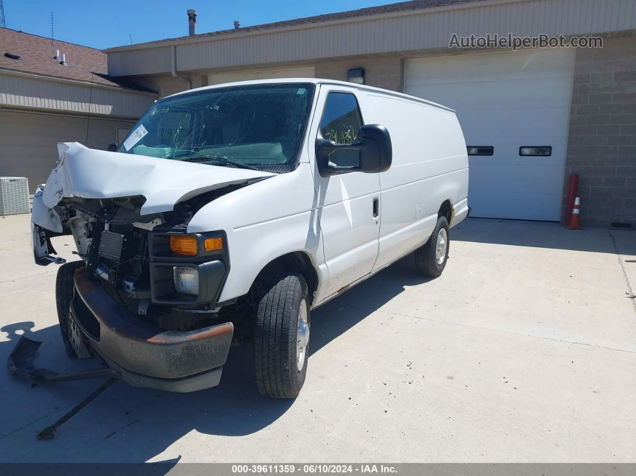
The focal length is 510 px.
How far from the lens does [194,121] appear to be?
4219 millimetres

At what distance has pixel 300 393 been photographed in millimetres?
3719

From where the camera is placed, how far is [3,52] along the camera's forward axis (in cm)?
1394

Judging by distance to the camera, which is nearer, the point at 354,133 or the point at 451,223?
the point at 354,133

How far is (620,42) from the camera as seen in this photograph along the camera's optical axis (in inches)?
392

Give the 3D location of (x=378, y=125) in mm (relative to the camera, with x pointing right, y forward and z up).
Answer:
(429, 3576, 794)

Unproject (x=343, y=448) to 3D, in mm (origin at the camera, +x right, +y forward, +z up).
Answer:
(154, 3074, -1275)

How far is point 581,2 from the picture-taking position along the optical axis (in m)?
9.57

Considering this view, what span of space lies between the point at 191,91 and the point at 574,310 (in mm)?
4559

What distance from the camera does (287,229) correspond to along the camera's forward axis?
343 centimetres

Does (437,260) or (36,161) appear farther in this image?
(36,161)

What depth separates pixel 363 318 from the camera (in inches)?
207

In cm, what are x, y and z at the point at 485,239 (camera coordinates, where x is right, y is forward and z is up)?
(309, 934, -3)

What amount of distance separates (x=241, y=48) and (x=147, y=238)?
11.8 m

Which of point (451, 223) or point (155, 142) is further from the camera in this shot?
point (451, 223)

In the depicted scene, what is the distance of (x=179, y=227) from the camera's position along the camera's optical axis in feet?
9.30

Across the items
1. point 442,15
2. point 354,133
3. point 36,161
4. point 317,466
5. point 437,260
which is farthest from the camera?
point 36,161

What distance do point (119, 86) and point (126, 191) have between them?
14.1 m

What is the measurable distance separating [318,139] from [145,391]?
2274mm

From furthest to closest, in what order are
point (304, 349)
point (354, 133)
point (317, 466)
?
point (354, 133) → point (304, 349) → point (317, 466)

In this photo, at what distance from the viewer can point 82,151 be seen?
3.28 meters

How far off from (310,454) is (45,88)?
13.2m

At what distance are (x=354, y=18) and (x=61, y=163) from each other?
9948 millimetres
